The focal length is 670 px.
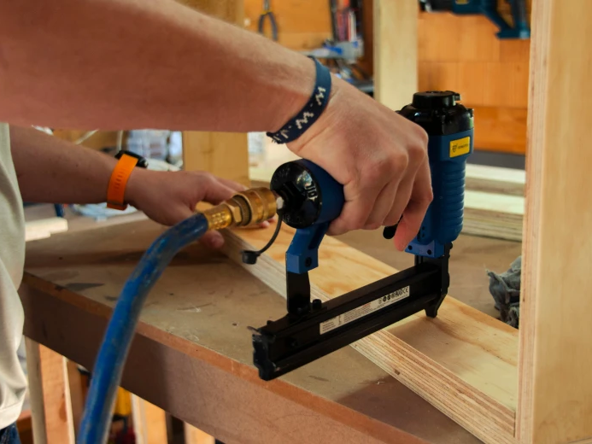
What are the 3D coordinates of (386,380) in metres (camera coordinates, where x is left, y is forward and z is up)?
(-0.12, 0.86, -0.20)

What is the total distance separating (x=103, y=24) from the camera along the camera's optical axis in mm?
520

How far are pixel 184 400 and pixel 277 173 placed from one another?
0.44m

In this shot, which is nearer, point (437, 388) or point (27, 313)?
point (437, 388)

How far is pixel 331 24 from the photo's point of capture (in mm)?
3212

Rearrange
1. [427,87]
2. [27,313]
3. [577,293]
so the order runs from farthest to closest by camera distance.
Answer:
[427,87], [27,313], [577,293]

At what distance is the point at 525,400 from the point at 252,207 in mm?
344

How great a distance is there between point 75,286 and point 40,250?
0.27m

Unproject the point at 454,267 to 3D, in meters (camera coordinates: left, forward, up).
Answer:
(-0.30, 1.25, -0.09)

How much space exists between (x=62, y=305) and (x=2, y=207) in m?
0.27

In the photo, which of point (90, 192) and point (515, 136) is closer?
point (90, 192)

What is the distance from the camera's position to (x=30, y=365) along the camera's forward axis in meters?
1.42

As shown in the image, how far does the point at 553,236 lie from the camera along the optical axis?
2.13ft

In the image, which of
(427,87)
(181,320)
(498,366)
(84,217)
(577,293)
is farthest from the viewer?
(427,87)

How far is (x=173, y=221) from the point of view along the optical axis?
1311 mm

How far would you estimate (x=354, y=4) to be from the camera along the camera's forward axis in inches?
123

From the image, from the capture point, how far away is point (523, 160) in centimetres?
243

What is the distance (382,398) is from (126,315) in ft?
1.29

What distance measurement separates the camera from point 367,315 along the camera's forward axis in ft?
2.72

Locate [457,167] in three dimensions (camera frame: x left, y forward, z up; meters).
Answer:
(-0.21, 0.89, 0.07)

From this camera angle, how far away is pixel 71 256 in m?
1.35

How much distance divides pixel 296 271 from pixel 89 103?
0.32m

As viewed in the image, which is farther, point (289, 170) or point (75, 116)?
point (289, 170)
